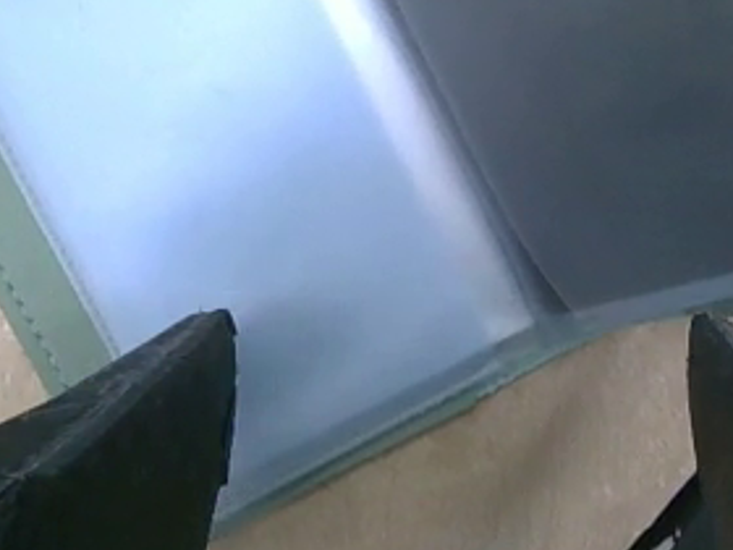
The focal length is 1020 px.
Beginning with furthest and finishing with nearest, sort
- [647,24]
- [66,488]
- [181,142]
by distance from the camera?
1. [181,142]
2. [647,24]
3. [66,488]

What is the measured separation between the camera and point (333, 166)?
0.534 feet

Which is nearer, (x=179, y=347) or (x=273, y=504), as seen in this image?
(x=179, y=347)

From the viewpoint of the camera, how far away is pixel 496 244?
0.168 metres

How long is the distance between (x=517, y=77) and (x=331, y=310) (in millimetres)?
49

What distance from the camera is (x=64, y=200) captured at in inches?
6.44

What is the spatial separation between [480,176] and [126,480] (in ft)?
0.250

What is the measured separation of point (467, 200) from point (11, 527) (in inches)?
3.74

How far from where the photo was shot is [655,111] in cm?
13.1

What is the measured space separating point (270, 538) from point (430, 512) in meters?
0.026

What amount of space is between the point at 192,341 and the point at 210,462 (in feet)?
0.058

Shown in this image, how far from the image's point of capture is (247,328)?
16.8 centimetres

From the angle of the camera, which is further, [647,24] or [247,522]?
[247,522]

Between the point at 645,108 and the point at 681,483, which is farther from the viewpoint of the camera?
the point at 681,483

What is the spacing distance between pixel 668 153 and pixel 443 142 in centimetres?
4.2

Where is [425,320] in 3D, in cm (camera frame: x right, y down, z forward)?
(1.0, 0.7, 16.9)

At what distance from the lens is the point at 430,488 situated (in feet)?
0.577

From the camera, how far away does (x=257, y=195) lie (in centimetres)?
16.4

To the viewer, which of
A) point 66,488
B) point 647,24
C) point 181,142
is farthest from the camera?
point 181,142

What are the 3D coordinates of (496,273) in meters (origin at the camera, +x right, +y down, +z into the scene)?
(0.022, 0.000, 0.169)

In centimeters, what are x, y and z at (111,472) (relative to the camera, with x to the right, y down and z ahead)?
(-2.5, 1.9, 10.8)

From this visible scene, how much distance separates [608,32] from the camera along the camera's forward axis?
130 millimetres

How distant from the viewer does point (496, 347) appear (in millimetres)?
171
